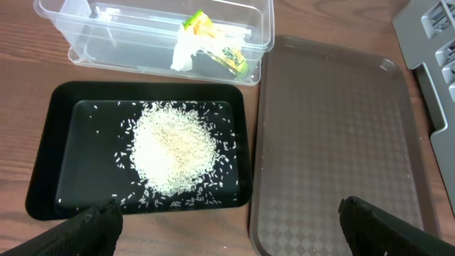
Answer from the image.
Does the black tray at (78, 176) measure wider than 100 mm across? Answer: yes
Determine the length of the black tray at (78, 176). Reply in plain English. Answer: Estimated 272 mm.
